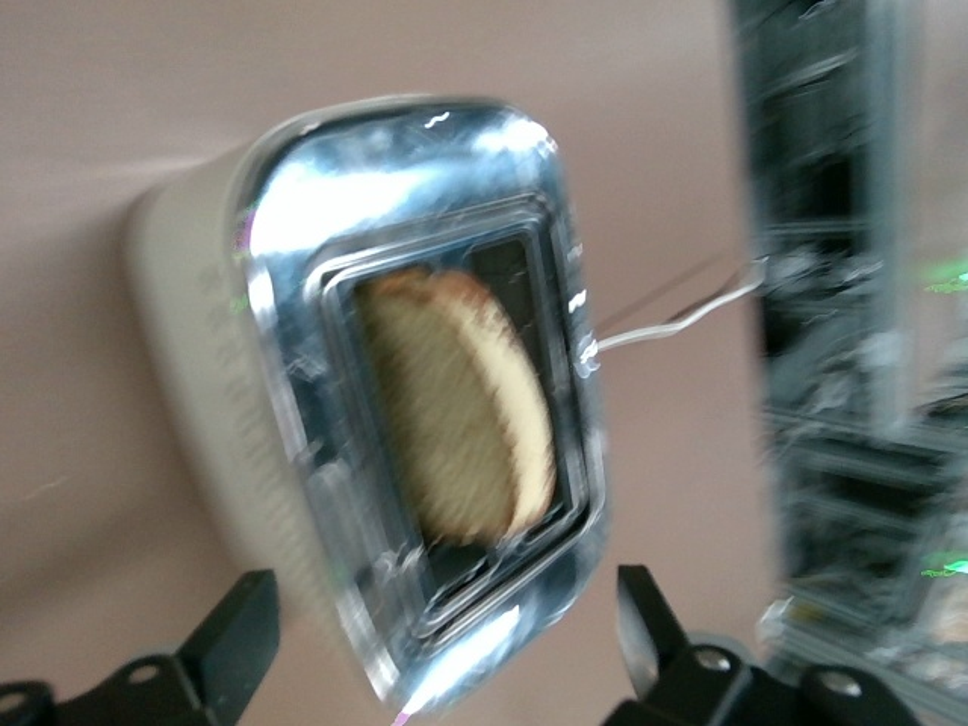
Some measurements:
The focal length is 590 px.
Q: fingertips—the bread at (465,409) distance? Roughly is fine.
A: 2 inches.
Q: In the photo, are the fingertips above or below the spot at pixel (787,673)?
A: Above.
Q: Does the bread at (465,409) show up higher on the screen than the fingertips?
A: Yes.
